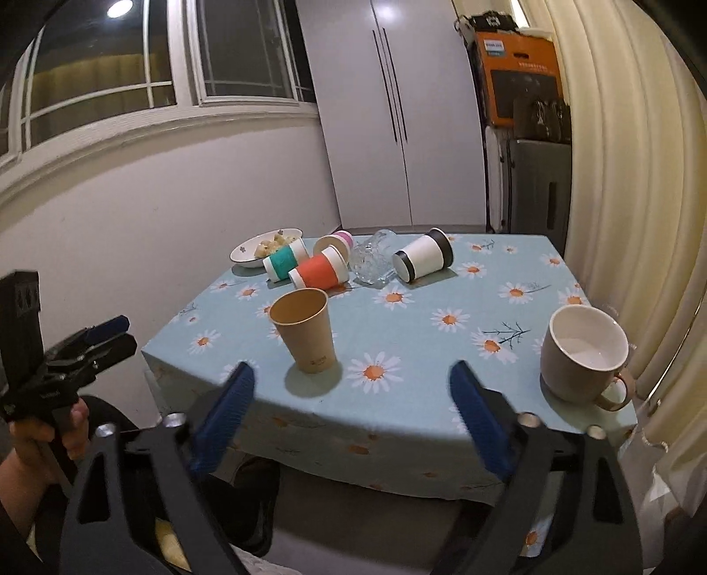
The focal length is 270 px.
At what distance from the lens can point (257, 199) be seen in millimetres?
1135

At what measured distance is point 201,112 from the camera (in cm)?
72.1

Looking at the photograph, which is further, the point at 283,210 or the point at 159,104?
the point at 283,210

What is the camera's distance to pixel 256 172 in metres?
1.099

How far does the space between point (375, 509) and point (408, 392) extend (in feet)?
1.408

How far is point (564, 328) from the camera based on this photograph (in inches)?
9.25

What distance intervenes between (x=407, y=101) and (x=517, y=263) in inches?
54.37

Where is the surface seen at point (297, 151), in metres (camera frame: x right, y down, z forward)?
(-0.301, -0.819, 1.388)

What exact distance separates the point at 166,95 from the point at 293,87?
2.997 feet

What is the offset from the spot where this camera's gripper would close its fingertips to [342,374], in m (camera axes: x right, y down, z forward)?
(-0.010, 0.059, 0.186)

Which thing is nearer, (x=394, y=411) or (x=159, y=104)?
(x=394, y=411)

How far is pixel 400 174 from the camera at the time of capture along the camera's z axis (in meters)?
1.576

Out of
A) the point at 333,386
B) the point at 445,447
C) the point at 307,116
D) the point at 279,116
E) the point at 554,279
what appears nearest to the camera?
the point at 445,447

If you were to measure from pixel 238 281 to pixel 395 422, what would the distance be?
49.3 centimetres

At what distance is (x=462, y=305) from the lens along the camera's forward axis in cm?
38.1

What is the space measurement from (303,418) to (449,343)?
0.198m

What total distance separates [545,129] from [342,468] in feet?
4.455

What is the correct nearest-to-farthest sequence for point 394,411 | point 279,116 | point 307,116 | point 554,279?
1. point 394,411
2. point 554,279
3. point 279,116
4. point 307,116

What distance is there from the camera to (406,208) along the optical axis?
5.552 feet

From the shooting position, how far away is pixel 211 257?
0.916m

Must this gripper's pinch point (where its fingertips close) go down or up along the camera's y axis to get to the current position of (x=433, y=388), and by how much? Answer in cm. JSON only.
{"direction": "down", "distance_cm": 6.5}

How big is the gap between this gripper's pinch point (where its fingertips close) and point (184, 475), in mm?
94

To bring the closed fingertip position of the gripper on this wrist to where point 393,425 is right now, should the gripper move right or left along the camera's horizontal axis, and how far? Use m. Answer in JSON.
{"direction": "right", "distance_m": 0.042}

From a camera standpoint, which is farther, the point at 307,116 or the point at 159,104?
the point at 307,116

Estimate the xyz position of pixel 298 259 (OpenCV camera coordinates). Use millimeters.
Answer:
(-102, -69, 528)

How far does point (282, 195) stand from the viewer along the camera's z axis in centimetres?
130.2

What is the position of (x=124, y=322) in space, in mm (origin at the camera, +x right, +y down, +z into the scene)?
(-244, 30, 218)
